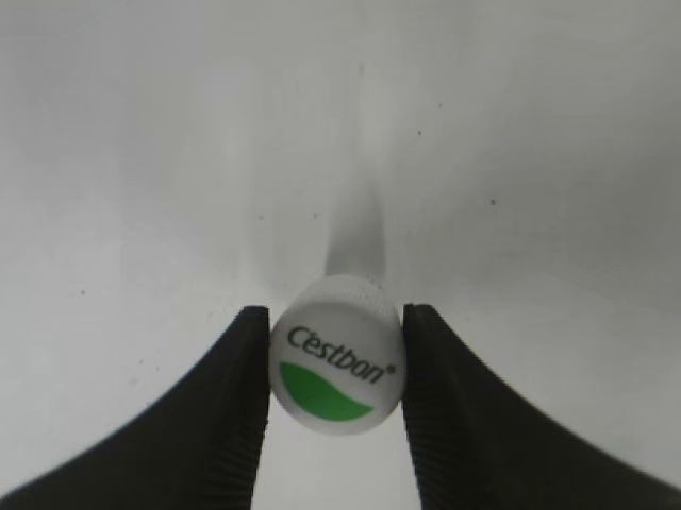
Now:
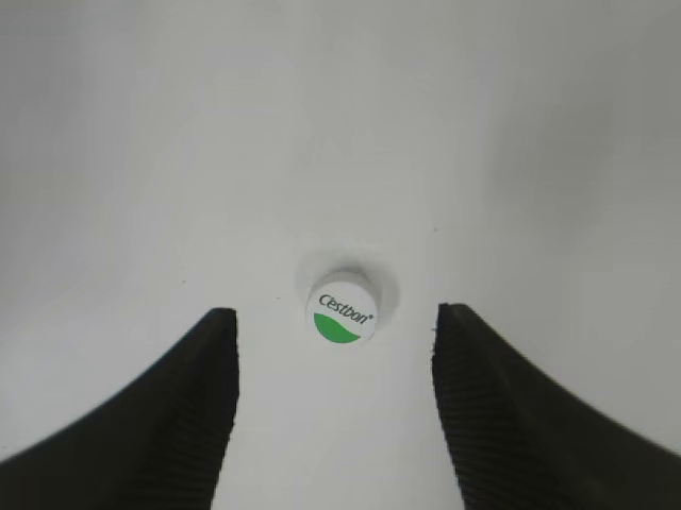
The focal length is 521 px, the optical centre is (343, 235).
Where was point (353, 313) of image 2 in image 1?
[356, 363]
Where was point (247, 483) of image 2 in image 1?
out of view
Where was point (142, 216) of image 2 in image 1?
[2, 186]
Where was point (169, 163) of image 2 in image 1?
[37, 94]
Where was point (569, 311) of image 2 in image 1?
out of view
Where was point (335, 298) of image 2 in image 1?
[318, 332]
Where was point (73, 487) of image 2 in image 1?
on the gripper
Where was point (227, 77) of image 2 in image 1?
out of view
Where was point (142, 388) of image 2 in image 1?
on the gripper
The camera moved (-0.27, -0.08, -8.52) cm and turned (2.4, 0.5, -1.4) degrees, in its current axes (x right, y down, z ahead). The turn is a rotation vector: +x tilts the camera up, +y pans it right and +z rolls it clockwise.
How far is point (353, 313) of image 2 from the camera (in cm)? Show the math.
In image 1: (356, 363)
Lens distortion: small
Without the rotation = (356, 363) rotated by (-2.4, -0.5, 1.4) degrees = (348, 387)
Disparity in y = 387 - 313 = 74 px
Pixels from centre = 387 - 235 = 152 px
Depth = (focal length * move down - pixels from centre * move ahead) / disparity = (521 * (-0.08) - 152 * (-8.52)) / 74 = (-41.68 - (-1295.04)) / 74 = 1253.36 / 74 = 16.9 cm
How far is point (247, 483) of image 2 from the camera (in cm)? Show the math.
In image 1: out of view, so can't triangulate
Depth by eye ~ 23.8 cm
